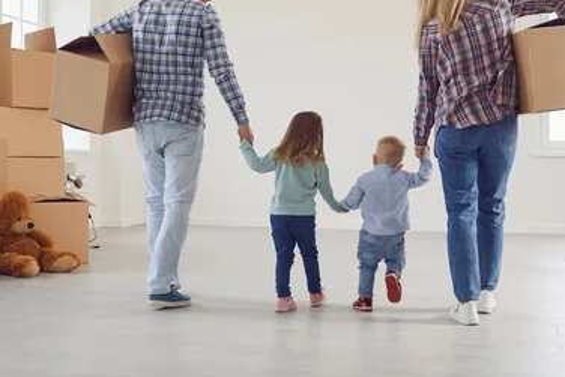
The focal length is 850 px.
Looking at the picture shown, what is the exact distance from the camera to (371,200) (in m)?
3.01

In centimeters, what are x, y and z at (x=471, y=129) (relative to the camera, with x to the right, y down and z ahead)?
(61, -19, 277)

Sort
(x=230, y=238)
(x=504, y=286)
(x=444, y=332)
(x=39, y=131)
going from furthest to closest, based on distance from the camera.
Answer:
1. (x=230, y=238)
2. (x=39, y=131)
3. (x=504, y=286)
4. (x=444, y=332)

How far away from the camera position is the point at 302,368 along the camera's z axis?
219 centimetres

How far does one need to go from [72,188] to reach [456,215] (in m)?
3.63

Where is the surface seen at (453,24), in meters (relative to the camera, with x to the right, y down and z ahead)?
(0.55, -0.53, 2.73)

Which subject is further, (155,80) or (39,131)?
(39,131)

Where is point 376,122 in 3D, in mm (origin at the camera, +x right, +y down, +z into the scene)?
(740, -522, 6722)

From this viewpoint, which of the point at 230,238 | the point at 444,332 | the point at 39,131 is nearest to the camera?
the point at 444,332

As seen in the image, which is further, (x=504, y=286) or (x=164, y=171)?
(x=504, y=286)

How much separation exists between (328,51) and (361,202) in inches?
155

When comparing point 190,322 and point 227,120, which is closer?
point 190,322

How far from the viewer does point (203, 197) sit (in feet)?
23.1

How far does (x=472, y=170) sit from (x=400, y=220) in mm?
349

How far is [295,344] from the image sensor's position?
8.11 ft

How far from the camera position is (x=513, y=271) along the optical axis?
4.21 metres

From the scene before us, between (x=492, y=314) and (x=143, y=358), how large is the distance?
4.32 feet

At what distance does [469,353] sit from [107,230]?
432 cm

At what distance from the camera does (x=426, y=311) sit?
10.0 feet

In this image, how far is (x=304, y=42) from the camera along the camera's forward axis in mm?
6847

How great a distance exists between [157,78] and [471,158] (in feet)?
3.65

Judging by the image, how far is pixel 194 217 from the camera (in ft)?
23.2

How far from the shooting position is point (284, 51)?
6885 millimetres
